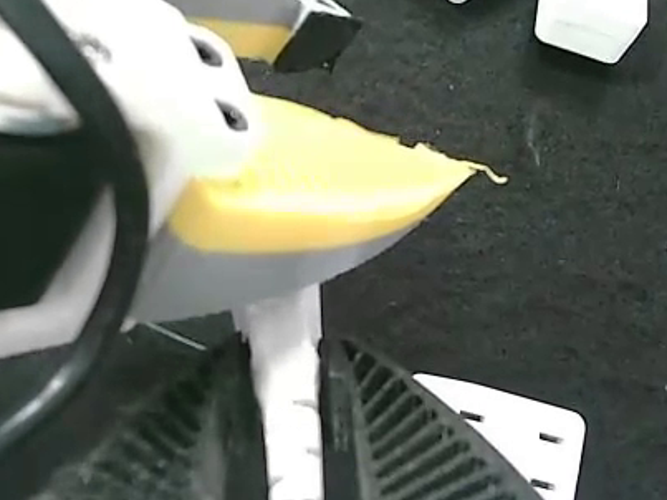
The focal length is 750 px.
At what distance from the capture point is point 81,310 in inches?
3.58

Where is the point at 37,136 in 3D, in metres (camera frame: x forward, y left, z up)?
(0.073, 0.028, 0.011)

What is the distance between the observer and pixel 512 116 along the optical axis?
0.248 m

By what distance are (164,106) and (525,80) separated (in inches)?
7.80

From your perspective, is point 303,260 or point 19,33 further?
point 303,260

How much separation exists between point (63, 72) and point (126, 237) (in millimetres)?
20

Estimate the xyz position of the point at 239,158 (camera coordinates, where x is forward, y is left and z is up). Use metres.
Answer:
(0.086, 0.011, 0.010)

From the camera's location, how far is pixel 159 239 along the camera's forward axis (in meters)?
0.086

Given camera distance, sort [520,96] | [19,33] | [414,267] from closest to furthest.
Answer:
[19,33]
[414,267]
[520,96]

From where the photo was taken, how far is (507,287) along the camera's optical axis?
228mm

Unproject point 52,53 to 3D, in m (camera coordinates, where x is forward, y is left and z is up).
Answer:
(0.068, 0.025, 0.018)

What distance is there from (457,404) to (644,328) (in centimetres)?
7.3

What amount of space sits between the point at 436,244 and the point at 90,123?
16.7 cm

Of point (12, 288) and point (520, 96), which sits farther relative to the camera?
point (520, 96)

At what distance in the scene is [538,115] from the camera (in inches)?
9.81

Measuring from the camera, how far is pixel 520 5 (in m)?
0.262

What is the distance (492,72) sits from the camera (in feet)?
0.828

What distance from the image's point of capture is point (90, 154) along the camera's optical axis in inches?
3.00

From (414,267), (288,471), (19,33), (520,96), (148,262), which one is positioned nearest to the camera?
(19,33)

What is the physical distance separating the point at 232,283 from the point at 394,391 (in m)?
0.030

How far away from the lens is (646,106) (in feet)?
0.840

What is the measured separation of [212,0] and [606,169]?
16.1 centimetres
